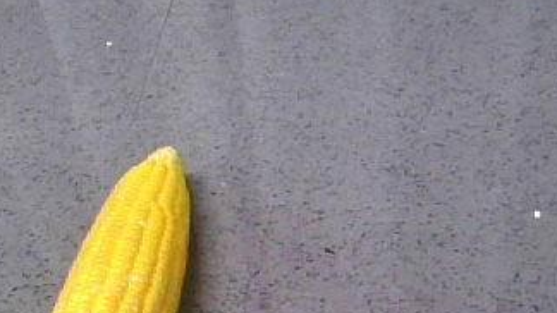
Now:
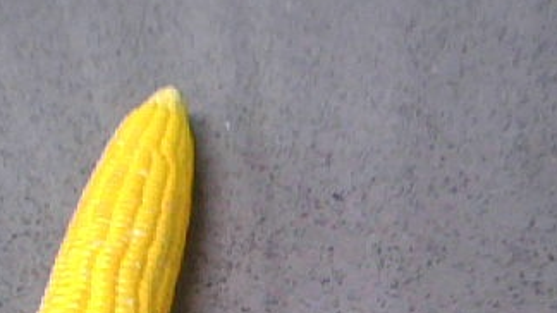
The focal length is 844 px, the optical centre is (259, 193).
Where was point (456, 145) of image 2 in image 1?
[443, 202]
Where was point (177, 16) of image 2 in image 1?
[176, 82]
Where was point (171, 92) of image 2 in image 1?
[169, 150]
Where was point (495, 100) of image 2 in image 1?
[480, 160]
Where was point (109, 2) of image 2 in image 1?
[110, 70]
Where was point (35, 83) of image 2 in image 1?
[38, 144]
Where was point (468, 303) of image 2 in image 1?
out of view
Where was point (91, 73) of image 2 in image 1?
[93, 135]
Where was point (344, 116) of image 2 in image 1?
[335, 174]
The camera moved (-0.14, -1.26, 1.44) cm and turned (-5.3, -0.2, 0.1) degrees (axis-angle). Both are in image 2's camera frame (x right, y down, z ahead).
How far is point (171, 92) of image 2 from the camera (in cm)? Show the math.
Same point in image 1: (169, 150)
Lens distortion: small
With the camera's turn undone = (169, 150) rotated by (5.3, 0.2, -0.1) degrees = (171, 71)
Parallax in y = 71 − 92 = -21 px
Pixels from centre = 71 − 193 = -122 px
Depth = (focal length × move down − pixels from centre × move ahead) / parallax = (844 × (-1.26) − (-122) × 1.44) / (-21) = (-1063.44 − (-175.68)) / (-21) = -887.76 / (-21) = 42.3 cm
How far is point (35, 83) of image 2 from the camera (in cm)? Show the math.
Same point in image 1: (38, 144)
Lens distortion: small
With the camera's turn undone = (38, 144) rotated by (5.3, 0.2, -0.1) degrees = (39, 65)
Parallax in y = 65 − 83 = -18 px
Pixels from centre = 65 − 193 = -128 px
Depth = (focal length × move down − pixels from centre × move ahead) / parallax = (844 × (-1.26) − (-128) × 1.44) / (-18) = (-1063.44 − (-184.32)) / (-18) = -879.12 / (-18) = 48.8 cm
